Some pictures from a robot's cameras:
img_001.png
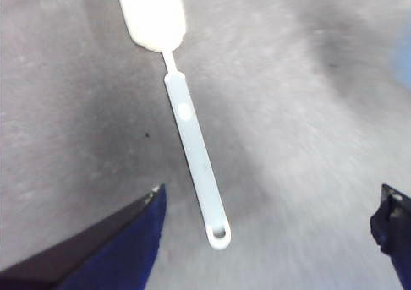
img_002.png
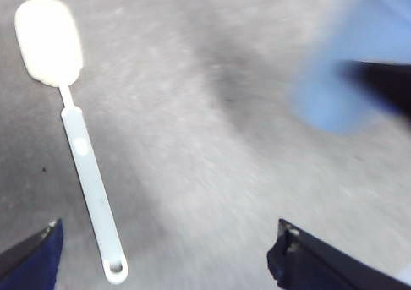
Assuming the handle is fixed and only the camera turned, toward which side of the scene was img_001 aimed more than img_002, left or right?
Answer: Left
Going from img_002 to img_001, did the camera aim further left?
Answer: Yes
